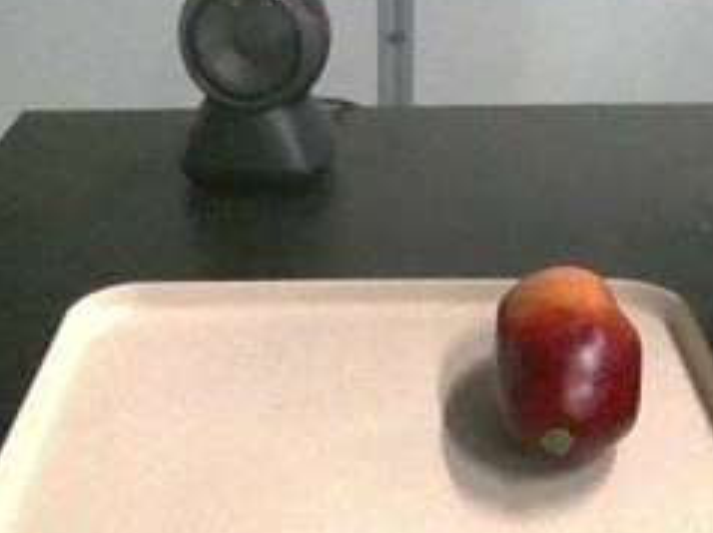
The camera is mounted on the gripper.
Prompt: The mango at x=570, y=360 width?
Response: 6 centimetres

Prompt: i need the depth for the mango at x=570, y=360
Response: 46 centimetres

